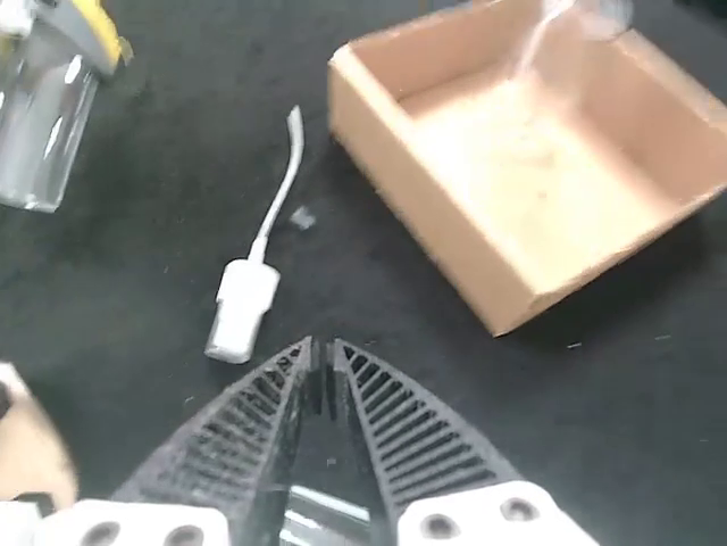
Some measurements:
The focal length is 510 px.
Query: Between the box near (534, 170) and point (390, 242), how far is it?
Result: 95 mm
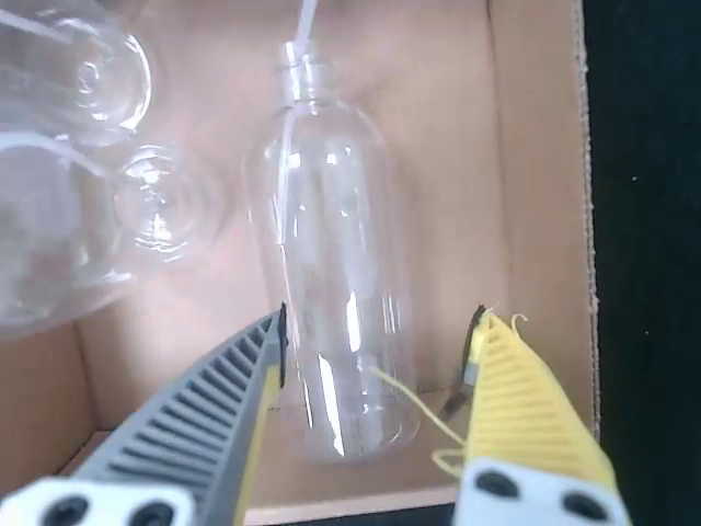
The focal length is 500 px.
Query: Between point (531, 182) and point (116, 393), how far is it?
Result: 153 mm
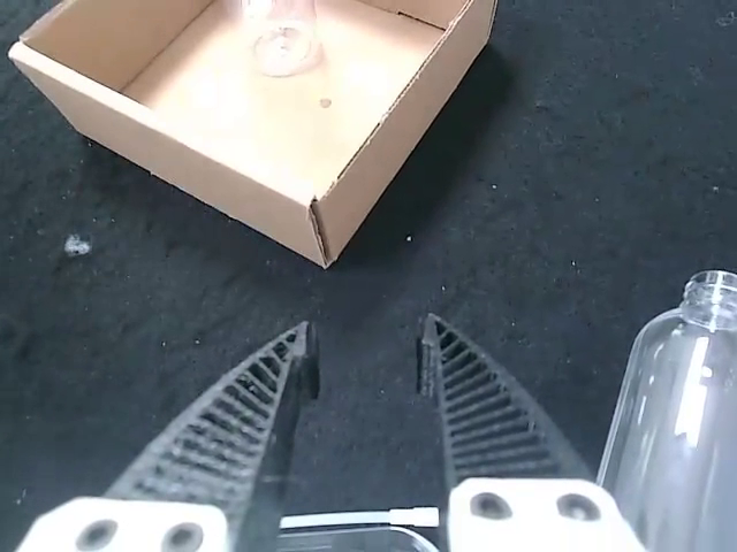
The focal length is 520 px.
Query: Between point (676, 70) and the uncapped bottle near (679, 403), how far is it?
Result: 176 mm
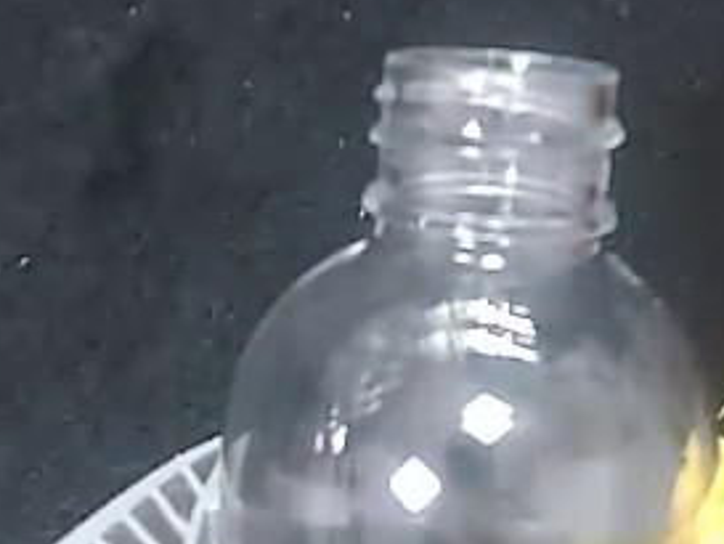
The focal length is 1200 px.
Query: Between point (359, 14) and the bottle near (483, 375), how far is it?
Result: 62 mm
